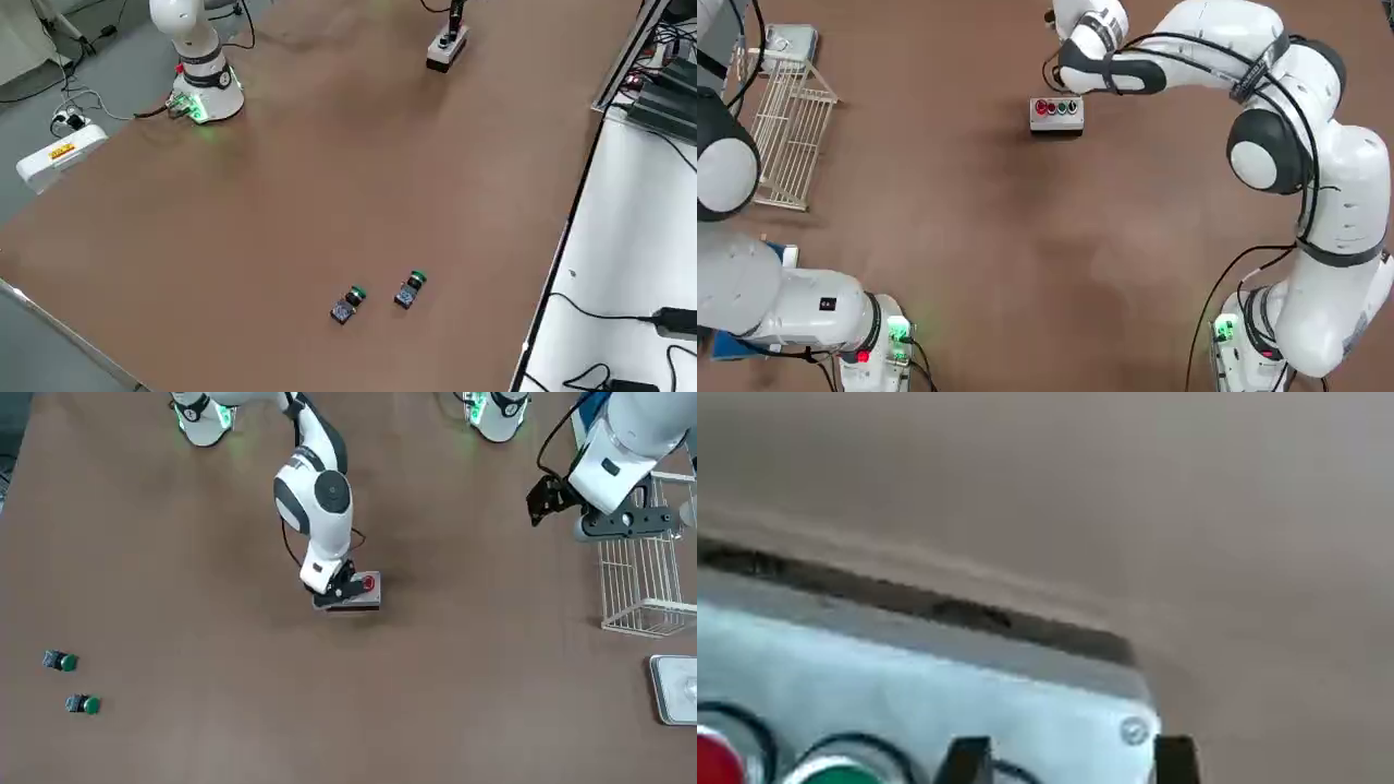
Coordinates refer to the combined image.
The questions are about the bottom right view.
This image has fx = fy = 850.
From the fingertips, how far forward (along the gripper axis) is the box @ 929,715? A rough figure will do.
0.04 meters
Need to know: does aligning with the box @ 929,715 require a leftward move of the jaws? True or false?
true
